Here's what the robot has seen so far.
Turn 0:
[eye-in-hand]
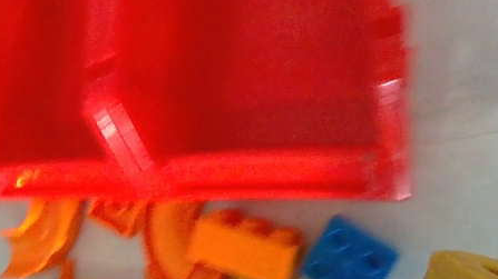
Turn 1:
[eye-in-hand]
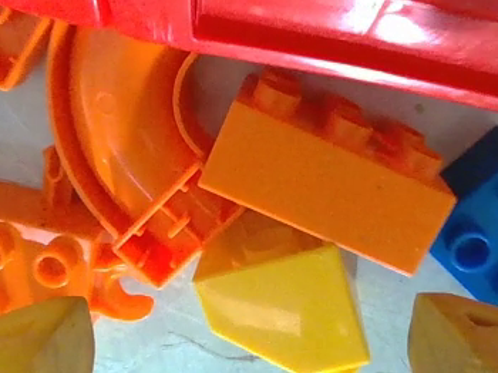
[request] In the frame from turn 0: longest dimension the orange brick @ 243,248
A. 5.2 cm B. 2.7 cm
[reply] A
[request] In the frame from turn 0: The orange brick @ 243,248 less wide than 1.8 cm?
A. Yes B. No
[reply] B
